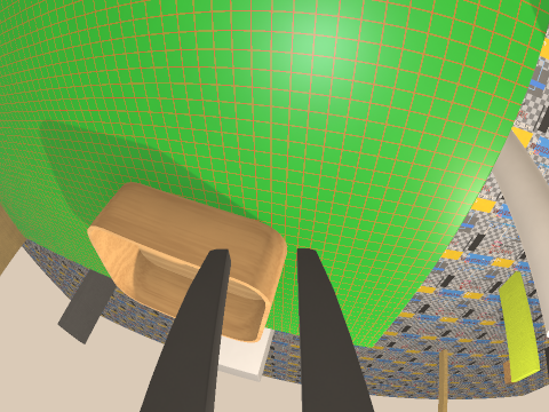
Operator: In this picture, how far from the camera is the spot at [486, 228]? (Unit: cm)
Robot: Roughly 112.3 cm
Operator: For the spot at [364, 113] and the bin at [188, 244], which is farther from the camera?
Robot: The bin at [188, 244]
Operator: For the spot at [251, 274] and the spot at [150, 93], whose distance to the camera is larger?
Robot: The spot at [251, 274]
Operator: does the spot at [153, 177] exceed 10 cm in distance from the camera
Write 1 for yes and 0 for no.
Robot: 1
Operator: Estimate the true distance between the bin at [188, 244] and the spot at [153, 177]. (Unit: cm)
Robot: Roughly 7.0 cm
Operator: What's the range from the camera to the spot at [427, 2]? (Unit: cm)
Robot: Roughly 10.3 cm
